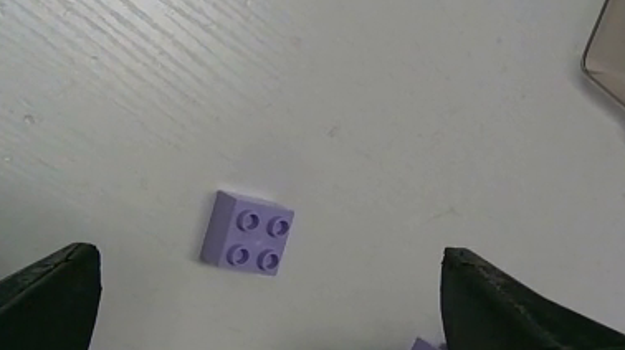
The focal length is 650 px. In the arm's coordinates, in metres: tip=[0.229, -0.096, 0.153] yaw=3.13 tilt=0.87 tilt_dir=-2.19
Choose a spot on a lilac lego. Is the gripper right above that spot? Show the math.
Lilac lego: at (248, 230)
Where the gripper would land: (85, 168)
Offset right in the image ≈ 0.062 m
Offset up in the image ≈ -0.030 m
Image right, in the arm's axes = (cos(yaw), sin(yaw)) = (cos(3.13), sin(3.13)) = (-1.000, 0.012)
Image up, in the arm's axes = (-sin(yaw), cos(yaw)) = (-0.012, -1.000)
Move = offset right × image right + offset up × image up = 0.062 × (-1.000, 0.012) + (-0.030) × (-0.012, -1.000) = (-0.062, 0.031) m
Goal = tip + move = (0.229, -0.096) + (-0.062, 0.031) = (0.167, -0.065) m
Length of the move = √((-0.062)² + 0.031²) = 0.069 m
Lined up (within 0.02 m)? 0.069 ≥ 0.02, so no
